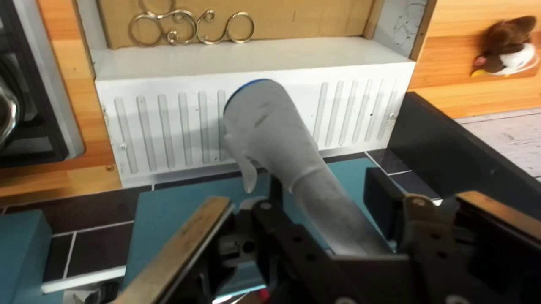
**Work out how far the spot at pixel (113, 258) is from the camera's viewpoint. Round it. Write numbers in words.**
Twenty-six centimetres.

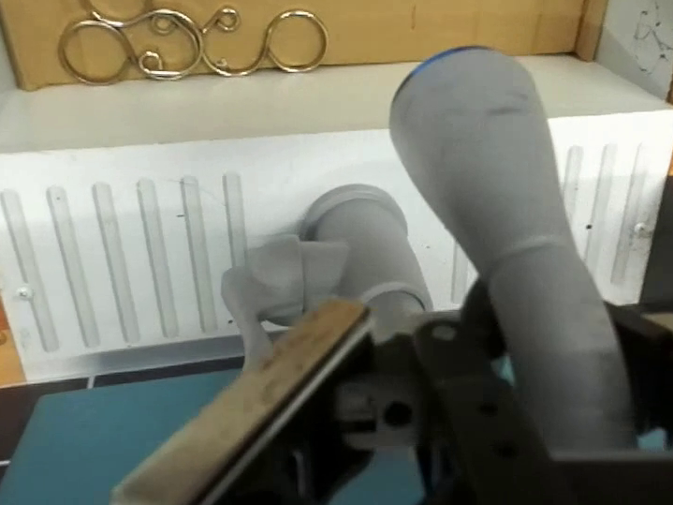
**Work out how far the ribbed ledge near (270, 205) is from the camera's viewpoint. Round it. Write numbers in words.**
Thirty-two centimetres.

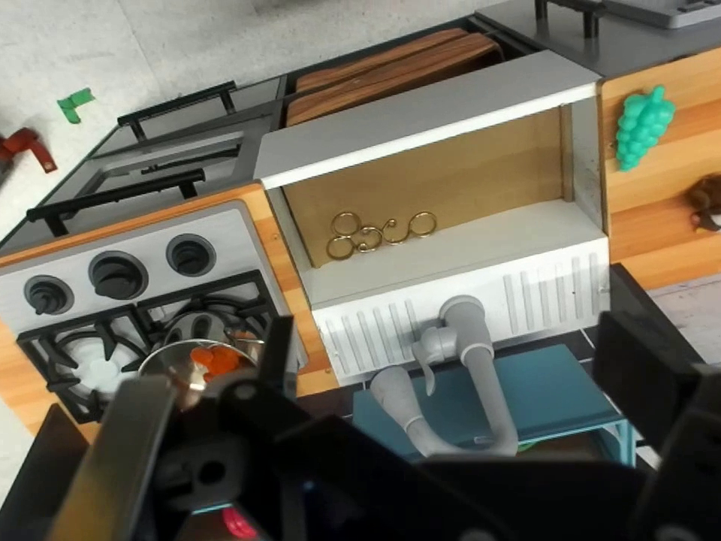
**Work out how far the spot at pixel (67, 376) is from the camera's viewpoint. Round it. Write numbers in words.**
Sixty-two centimetres.

